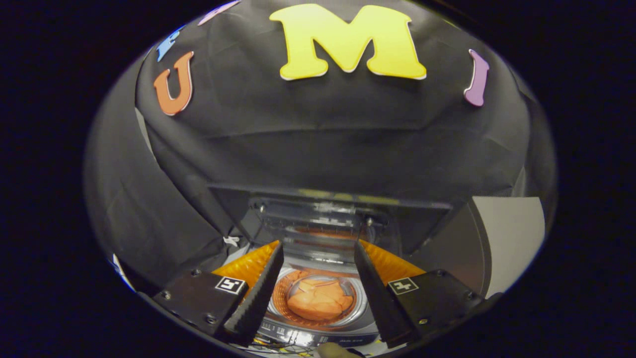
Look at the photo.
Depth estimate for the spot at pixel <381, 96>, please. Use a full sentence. Looking through the camera, the spot at pixel <381, 96> is about 34.7 centimeters away.
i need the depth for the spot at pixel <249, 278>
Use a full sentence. The spot at pixel <249, 278> lies at roughly 7.8 centimeters from the camera.
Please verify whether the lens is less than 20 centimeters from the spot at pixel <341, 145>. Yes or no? no
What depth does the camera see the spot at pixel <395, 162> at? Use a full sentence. The range from the camera to the spot at pixel <395, 162> is 50.6 centimeters.
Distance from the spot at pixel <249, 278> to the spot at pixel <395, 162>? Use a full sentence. The direct distance between the spot at pixel <395, 162> and the spot at pixel <249, 278> works out to 54.1 centimeters.
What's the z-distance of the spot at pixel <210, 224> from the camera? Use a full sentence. By my estimate, the spot at pixel <210, 224> is 83.5 centimeters from the camera.
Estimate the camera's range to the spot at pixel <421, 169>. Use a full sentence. The distance from the camera to the spot at pixel <421, 169> is 51.3 centimeters.
